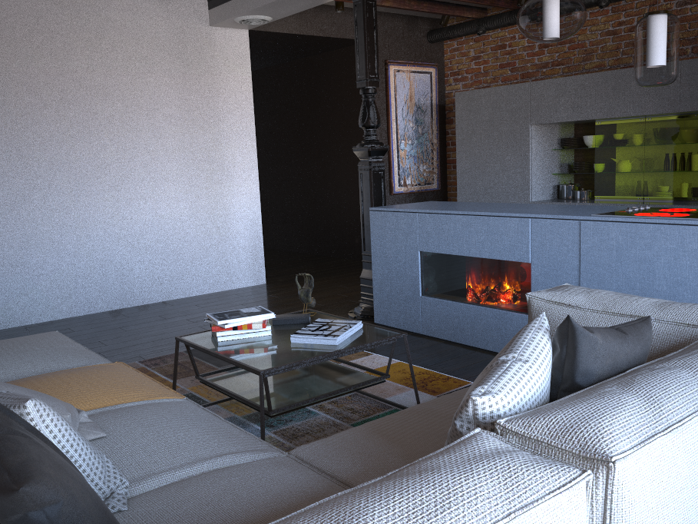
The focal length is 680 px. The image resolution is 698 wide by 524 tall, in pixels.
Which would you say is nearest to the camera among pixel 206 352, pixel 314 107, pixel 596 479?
pixel 596 479

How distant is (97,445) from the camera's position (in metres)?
1.91

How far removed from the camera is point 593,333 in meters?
1.65

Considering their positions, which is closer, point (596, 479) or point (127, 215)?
point (596, 479)

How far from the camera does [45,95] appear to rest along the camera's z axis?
5388mm

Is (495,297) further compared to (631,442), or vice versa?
(495,297)

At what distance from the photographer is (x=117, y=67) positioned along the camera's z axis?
571cm

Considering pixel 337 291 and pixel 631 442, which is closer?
pixel 631 442

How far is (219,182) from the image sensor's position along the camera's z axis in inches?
251

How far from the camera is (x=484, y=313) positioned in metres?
4.05

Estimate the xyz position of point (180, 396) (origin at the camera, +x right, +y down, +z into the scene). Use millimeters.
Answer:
(-617, 490, 2485)

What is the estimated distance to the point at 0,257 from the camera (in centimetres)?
528

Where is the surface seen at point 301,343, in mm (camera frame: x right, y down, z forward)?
(-206, 351, 2943)

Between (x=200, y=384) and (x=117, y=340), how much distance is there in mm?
1361

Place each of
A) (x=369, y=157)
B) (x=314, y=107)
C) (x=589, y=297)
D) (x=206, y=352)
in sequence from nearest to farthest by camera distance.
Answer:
1. (x=589, y=297)
2. (x=206, y=352)
3. (x=369, y=157)
4. (x=314, y=107)

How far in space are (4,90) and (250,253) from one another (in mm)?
2499

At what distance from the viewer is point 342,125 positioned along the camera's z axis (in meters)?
7.92

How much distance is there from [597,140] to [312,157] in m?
3.53

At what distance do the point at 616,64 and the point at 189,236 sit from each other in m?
4.27

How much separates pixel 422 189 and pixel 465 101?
51.3 inches

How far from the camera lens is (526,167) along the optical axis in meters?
6.46

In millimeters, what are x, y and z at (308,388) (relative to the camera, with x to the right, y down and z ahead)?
(-179, 556, 2988)

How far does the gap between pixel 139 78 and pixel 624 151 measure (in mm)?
4260
